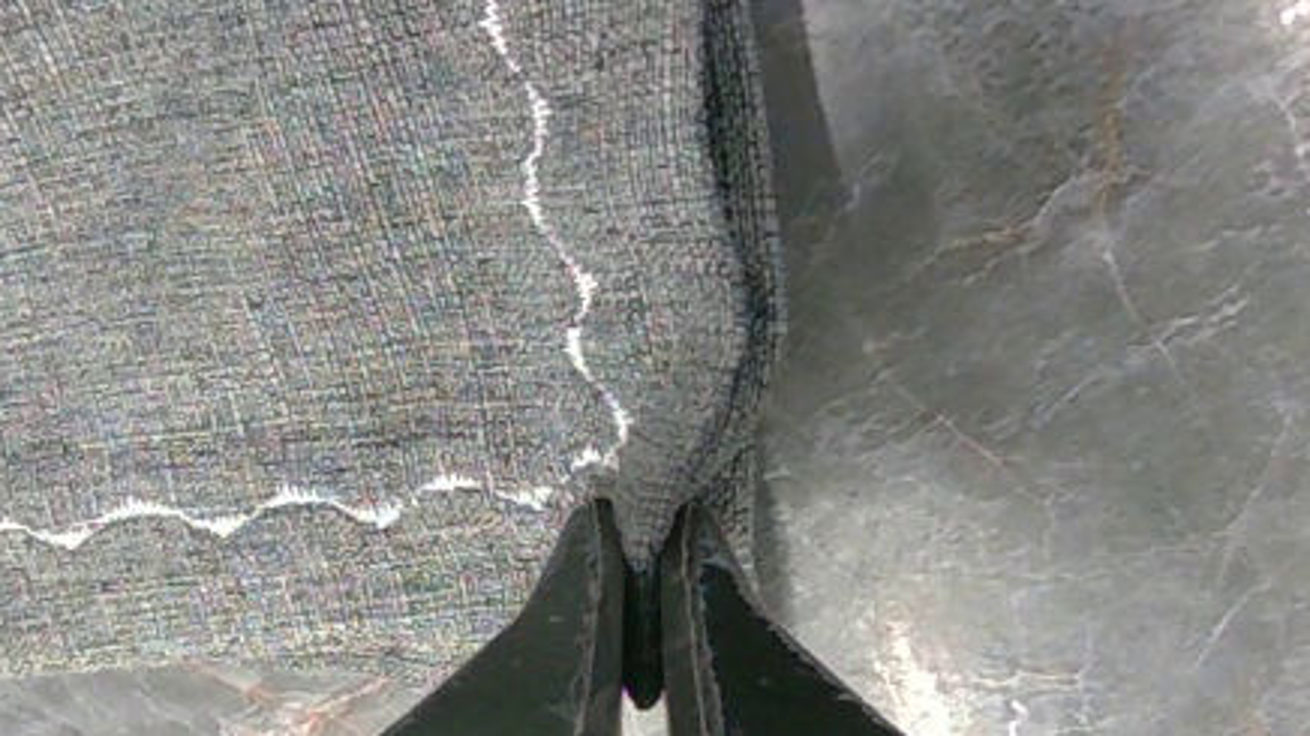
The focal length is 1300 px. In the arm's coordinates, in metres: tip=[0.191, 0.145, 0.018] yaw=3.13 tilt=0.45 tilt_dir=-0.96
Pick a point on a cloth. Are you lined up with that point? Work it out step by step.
Cloth: at (91, 235)
Going straight down, the gripper lands at: (674, 484)
Offset right in the picture ~ -0.073 m
Offset up in the picture ~ 0.025 m
Picture right, in the arm's axes = (cos(yaw), sin(yaw)) = (cos(3.13), sin(3.13)) = (-1.000, 0.012)
Picture up, in the arm's axes = (-sin(yaw), cos(yaw)) = (-0.012, -1.000)
Move = offset right * picture right + offset up * picture up = -0.073 * (-1.000, 0.012) + 0.025 * (-0.012, -1.000) = (0.073, -0.026) m
Goal = tip + move = (0.191, 0.145) + (0.073, -0.026) = (0.264, 0.119) m
Length of the move = sqrt(0.073**2 + (-0.026)**2) = 0.077 m
Lined up (within 0.02 m)? 0.077 >= 0.02, so no
